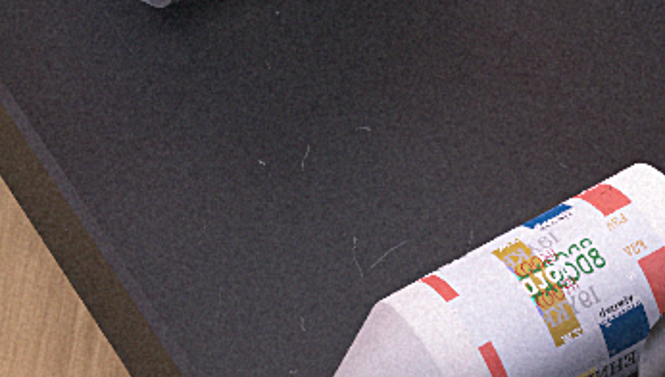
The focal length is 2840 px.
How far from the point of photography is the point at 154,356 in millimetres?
919

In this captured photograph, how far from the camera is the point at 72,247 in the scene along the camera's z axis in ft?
3.164

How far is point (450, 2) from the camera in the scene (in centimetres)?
106.1

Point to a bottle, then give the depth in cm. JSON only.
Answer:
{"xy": [506, 333], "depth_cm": 90.7}

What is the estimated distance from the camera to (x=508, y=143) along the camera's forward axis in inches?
40.22
